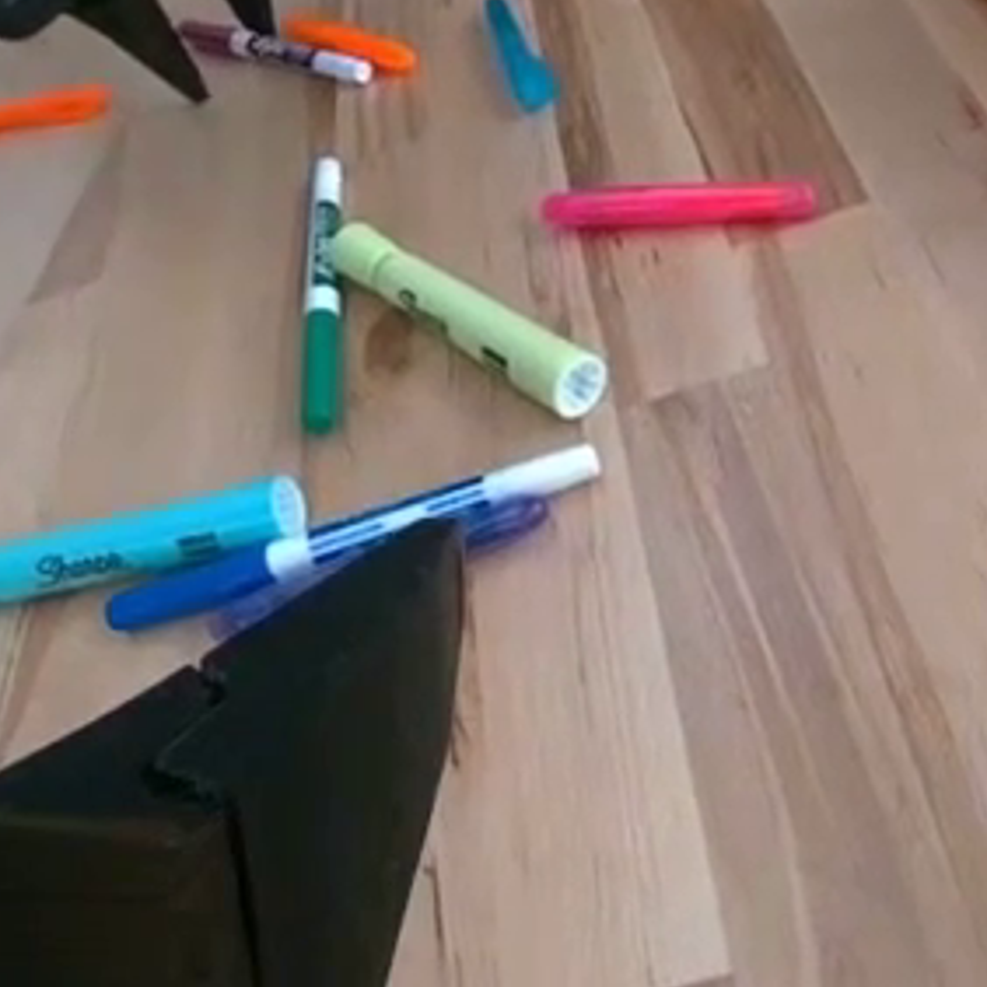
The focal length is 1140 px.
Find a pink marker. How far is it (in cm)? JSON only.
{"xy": [635, 204], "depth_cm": 35.4}
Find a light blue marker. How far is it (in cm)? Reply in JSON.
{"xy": [152, 540], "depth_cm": 30.8}
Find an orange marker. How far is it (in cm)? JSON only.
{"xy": [323, 33], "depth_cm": 49.8}
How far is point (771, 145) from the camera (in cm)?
37.0
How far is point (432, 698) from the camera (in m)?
0.094
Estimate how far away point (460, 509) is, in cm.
29.1
